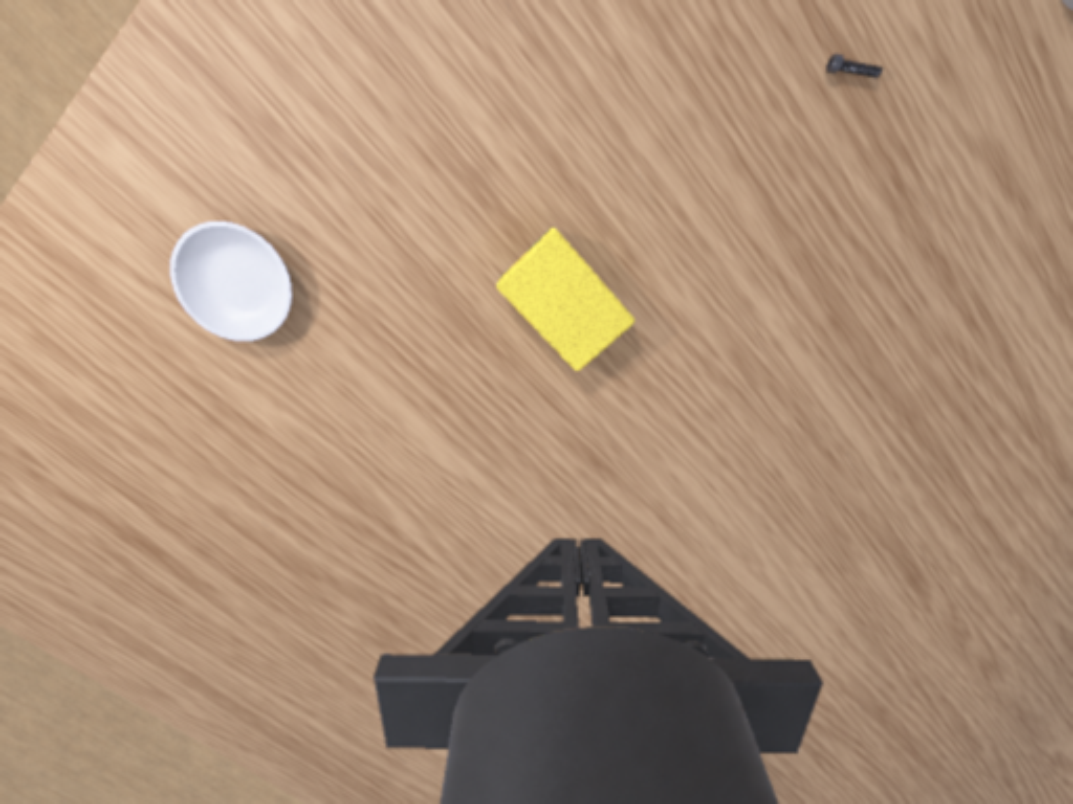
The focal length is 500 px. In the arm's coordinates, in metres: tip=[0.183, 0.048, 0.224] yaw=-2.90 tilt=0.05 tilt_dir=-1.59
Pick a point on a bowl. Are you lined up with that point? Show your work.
Bowl: pixel (231, 281)
Where the gripper would land: (548, 322)
Gap right in the image ≈ -0.271 m
Gap up in the image ≈ 0.026 m
Image right, in the arm's axes = (cos(yaw), sin(yaw)) = (cos(-2.90), sin(-2.90)) = (-0.971, -0.239)
Image up, in the arm's axes = (-sin(yaw), cos(yaw)) = (0.239, -0.971)
Move = gap right × image right + gap up × image up = -0.271 × (-0.971, -0.239) + 0.026 × (0.239, -0.971) = (0.269, 0.040) m
Goal = tip + move = (0.183, 0.048) + (0.269, 0.040) = (0.452, 0.088) m
Distance to move = √(0.269² + 0.040²) = 0.272 m
Lined up (within 0.02 m)? 0.272 ≥ 0.02, so no
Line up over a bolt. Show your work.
Bolt: pixel (851, 68)
Where the gripper would land: (548, 322)
Gap right in the image ≈ 0.222 m
Gap up in the image ≈ 0.188 m
Image right, in the arm's axes = (cos(yaw), sin(yaw)) = (cos(-2.90), sin(-2.90)) = (-0.971, -0.239)
Image up, in the arm's axes = (-sin(yaw), cos(yaw)) = (0.239, -0.971)
Move = gap right × image right + gap up × image up = 0.222 × (-0.971, -0.239) + 0.188 × (0.239, -0.971) = (-0.171, -0.236) m
Goal = tip + move = (0.183, 0.048) + (-0.171, -0.236) = (0.012, -0.188) m
Distance to move = √((-0.171)² + (-0.236)²) = 0.291 m
Lined up before the move (within 0.02 m)? 0.291 ≥ 0.02, so no
